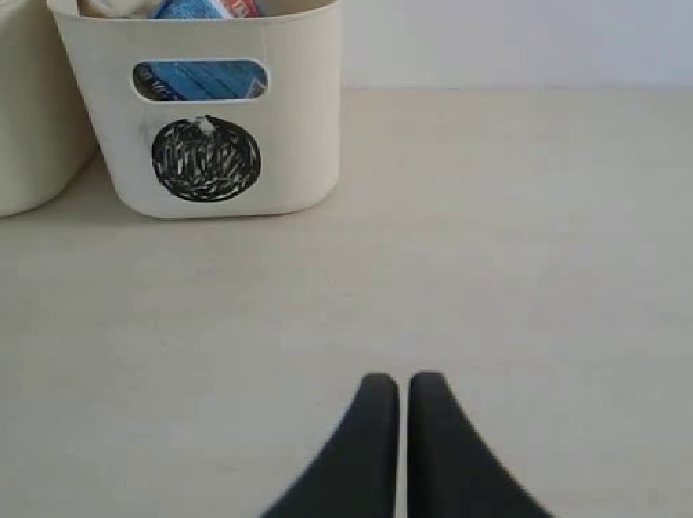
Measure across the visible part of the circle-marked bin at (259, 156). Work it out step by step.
Actual size ≈ 15.6 cm
Edge pixels: (78, 76), (339, 76)
Size in pixels = 339 - 78 = 261 px
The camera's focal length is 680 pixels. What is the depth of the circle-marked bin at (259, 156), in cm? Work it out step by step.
Depth = focal length × actual size / size in pixels = 680 × 15.6 / 261 = 40.6 cm
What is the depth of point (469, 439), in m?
0.09
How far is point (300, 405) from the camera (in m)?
0.34
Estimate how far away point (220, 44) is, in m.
0.39
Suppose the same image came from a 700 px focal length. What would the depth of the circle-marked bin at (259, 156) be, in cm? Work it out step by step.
Depth = focal length × actual size / size in pixels = 700 × 15.6 / 261 = 41.8 cm
